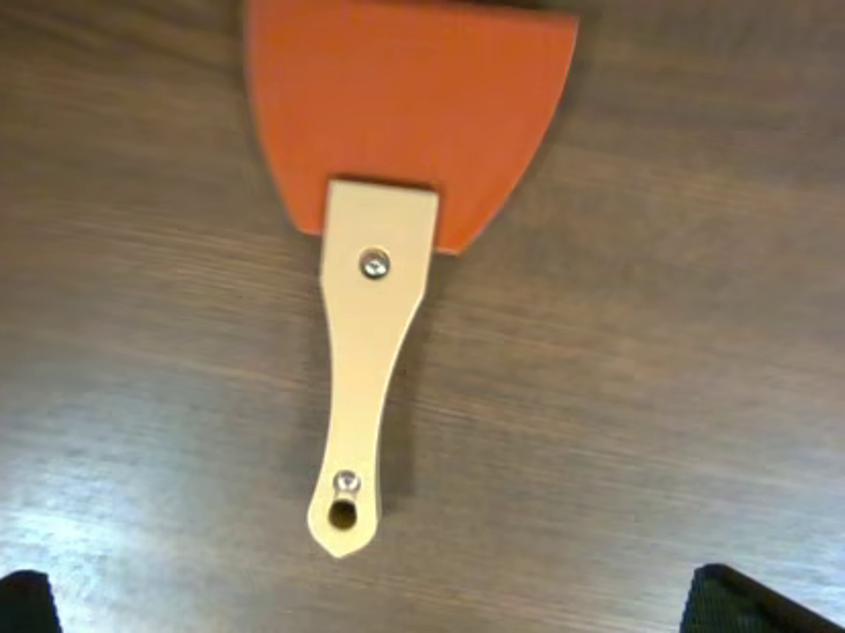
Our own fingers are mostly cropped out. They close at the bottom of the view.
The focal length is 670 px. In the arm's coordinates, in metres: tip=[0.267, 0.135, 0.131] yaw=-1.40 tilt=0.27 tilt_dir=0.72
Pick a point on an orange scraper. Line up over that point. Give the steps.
Orange scraper: at (407, 88)
Going straight down, the gripper lands at: (432, 375)
Offset right in the image ≈ -0.008 m
Offset up in the image ≈ 0.093 m
Image right, in the arm's axes = (cos(yaw), sin(yaw)) = (cos(-1.40), sin(-1.40)) = (0.170, -0.985)
Image up, in the arm's axes = (-sin(yaw), cos(yaw)) = (0.985, 0.170)
Move = offset right × image right + offset up × image up = -0.008 × (0.170, -0.985) + 0.093 × (0.985, 0.170) = (0.090, 0.024) m
Goal = tip + move = (0.267, 0.135) + (0.090, 0.024) = (0.357, 0.159) m
Length of the move = √(0.090² + 0.024²) = 0.093 m
Lined up before moving (within 0.02 m)? 0.093 ≥ 0.02, so no
